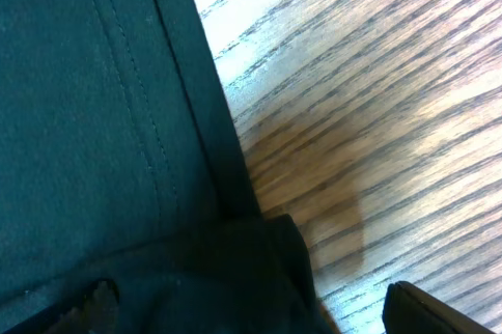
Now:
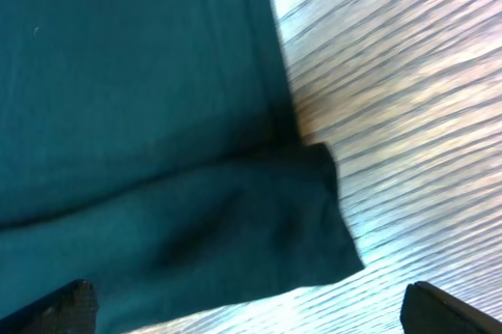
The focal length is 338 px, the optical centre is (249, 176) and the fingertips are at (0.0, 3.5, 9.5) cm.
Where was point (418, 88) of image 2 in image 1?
[418, 136]
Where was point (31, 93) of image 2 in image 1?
out of view
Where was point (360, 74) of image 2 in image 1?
[335, 121]
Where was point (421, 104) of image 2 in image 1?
[425, 156]
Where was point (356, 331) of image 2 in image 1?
out of view
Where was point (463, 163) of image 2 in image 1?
[493, 234]
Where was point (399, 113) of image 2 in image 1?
[396, 171]
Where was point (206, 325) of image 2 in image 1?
out of view
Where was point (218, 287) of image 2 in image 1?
out of view
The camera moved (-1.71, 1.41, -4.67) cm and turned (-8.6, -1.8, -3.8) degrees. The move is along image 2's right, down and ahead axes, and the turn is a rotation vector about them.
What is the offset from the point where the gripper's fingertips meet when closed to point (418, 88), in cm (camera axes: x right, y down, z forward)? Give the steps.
In image 1: (418, 136)
Lens distortion: small
With the camera's turn undone = (418, 136) rotated by (8.6, 1.8, 3.8) degrees = (441, 94)
Parallax in x = 441 − 418 = 23 px
Pixels from centre = 441 − 249 = 192 px
Depth = (focal length × move right − pixels from centre × move ahead) ÷ parallax = (338 × (-1.71) − 192 × (-4.67)) ÷ 23 = (-577.98 − (-896.64)) ÷ 23 = 318.66 ÷ 23 = 13.9 cm
Right of the camera = (x − centre x) × depth ÷ focal length = (418 − 249) × 13.9 ÷ 338 = 6.9 cm
Down from the camera = (y − centre y) × depth ÷ focal length = (88 − 176) × 13.9 ÷ 338 = -3.6 cm
Offset = (right, down, depth) − fingertips = (6.9, -3.6, 13.9) − (0.0, 3.5, 9.5) = (6.9, -7.1, 4.4) cm
Is that point where the fingertips would close? no
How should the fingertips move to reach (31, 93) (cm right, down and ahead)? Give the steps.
In image 1: out of view, so can't triangulate
Depth ≈ 15.9 cm
Right of the camera = (x − centre x) × depth ÷ focal length = (31 − 249) × 15.9 ÷ 338 = -10.3 cm
Down from the camera = (y − centre y) × depth ÷ focal length = (93 − 176) × 15.9 ÷ 338 = -3.9 cm
Offset = (right, down, depth) − fingertips = (-10.3, -3.9, 15.9) − (0.0, 3.5, 9.5) = (-10.3, -7.4, 6.4) cm
Is that point where the fingertips would close? no
